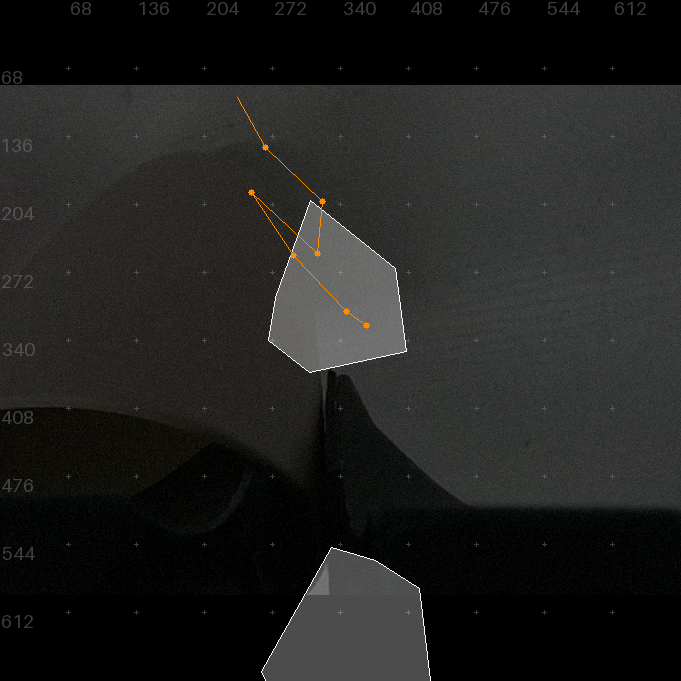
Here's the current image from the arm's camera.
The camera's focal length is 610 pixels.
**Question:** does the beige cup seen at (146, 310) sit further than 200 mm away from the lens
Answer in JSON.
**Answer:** {"answer": false}

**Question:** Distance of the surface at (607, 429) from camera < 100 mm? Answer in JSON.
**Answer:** {"answer": false}

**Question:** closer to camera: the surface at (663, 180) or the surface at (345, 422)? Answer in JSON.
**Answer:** {"answer": "surface at (345, 422)"}

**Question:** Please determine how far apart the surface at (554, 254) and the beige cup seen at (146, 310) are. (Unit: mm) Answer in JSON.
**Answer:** {"answer_mm": 139}

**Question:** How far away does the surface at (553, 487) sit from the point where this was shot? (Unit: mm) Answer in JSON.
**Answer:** {"answer_mm": 224}

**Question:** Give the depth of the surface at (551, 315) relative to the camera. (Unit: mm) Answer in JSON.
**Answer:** {"answer_mm": 201}

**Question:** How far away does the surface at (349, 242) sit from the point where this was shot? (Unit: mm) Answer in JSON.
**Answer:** {"answer_mm": 199}

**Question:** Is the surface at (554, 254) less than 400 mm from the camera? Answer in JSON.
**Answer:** {"answer": true}

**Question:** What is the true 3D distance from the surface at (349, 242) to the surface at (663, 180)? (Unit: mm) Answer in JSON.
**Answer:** {"answer_mm": 99}

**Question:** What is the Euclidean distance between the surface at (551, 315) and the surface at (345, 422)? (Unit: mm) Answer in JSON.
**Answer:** {"answer_mm": 116}

